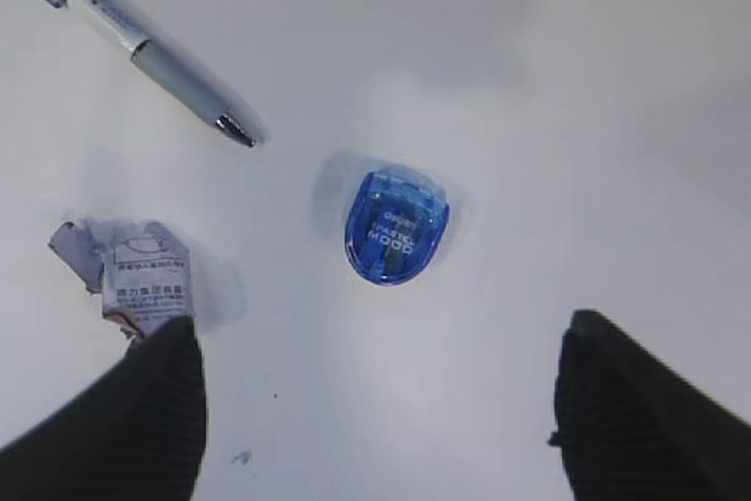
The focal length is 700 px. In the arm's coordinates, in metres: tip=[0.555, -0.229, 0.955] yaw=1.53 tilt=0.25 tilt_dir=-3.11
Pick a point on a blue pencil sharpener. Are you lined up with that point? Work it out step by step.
Blue pencil sharpener: pixel (395, 226)
Where the gripper would land: (376, 181)
Error right in the picture ≈ 0.007 m
Error up in the picture ≈ -0.017 m
Picture right, in the arm's axes = (cos(yaw), sin(yaw)) = (cos(1.53), sin(1.53)) = (0.041, 0.999)
Picture up, in the arm's axes = (-sin(yaw), cos(yaw)) = (-0.999, 0.041)
Move = error right × picture right + error up × picture up = 0.007 × (0.041, 0.999) + (-0.017) × (-0.999, 0.041) = (0.017, 0.006) m
New position = tip + move = (0.555, -0.229) + (0.017, 0.006) = (0.572, -0.223) m
Length of the move = √(0.017² + 0.006²) = 0.018 m
Lined up (within 0.02 m)? 0.018 < 0.02, so yes
